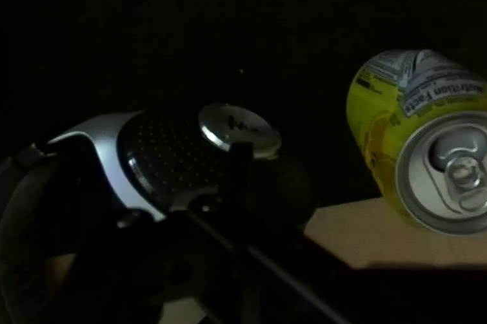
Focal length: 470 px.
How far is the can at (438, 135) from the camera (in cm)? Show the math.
Real size ≈ 6.5 cm
Opposite edges: (399, 212), (471, 71)
Size in pixels = √((471 - 399)² + (212 - 71)²) = 158 px
Depth = focal length · real size / size in pixels = 470 · 6.5 / 158 = 19.3 cm
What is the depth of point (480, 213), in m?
0.188
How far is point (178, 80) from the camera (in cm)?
28.8
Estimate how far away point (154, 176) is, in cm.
21.5
